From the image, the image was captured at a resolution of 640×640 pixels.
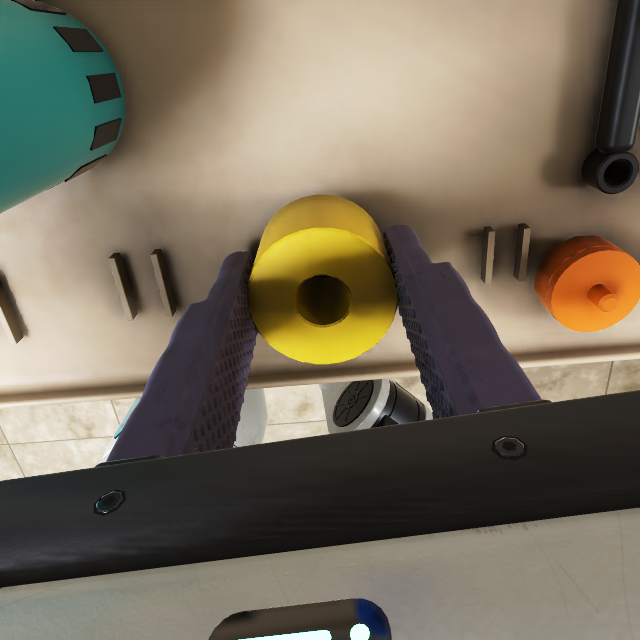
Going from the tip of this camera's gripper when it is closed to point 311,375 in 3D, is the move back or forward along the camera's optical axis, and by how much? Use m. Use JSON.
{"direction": "forward", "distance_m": 0.032}

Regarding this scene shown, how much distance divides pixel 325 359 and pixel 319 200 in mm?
62

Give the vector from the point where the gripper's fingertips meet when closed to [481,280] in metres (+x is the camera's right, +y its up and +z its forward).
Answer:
(0.071, -0.004, 0.018)

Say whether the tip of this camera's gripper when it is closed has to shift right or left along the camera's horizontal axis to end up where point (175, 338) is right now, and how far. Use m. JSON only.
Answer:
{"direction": "left", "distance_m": 0.042}

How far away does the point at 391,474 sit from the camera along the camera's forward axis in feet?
0.231

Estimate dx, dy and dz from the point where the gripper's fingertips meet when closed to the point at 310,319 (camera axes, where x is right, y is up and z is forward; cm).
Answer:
(-0.4, -2.2, -2.0)

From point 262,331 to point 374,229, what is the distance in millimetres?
58

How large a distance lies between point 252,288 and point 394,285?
0.163ft

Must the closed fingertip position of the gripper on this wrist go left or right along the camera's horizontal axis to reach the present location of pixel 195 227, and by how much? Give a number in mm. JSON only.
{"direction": "left", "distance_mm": 53}

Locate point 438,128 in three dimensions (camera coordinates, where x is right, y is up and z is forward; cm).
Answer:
(4.6, 7.4, 19.5)

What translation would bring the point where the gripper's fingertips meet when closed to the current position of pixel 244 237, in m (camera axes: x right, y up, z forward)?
(-0.033, 0.013, 0.008)

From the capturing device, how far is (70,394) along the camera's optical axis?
9.59 inches

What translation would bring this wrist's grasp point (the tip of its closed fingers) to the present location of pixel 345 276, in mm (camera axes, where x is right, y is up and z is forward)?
(8, -7, -32)

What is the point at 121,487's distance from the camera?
7.7 centimetres

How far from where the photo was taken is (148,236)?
215mm

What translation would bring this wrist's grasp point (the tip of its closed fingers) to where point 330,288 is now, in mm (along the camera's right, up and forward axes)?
(4, -9, 5)

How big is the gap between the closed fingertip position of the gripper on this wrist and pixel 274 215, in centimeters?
2.9

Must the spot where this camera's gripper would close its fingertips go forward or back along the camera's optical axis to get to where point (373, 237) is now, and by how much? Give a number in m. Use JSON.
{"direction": "back", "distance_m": 0.027}

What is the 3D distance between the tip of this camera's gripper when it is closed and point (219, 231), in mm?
46

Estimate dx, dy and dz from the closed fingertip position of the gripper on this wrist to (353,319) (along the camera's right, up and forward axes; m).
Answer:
(0.012, -0.022, -0.024)
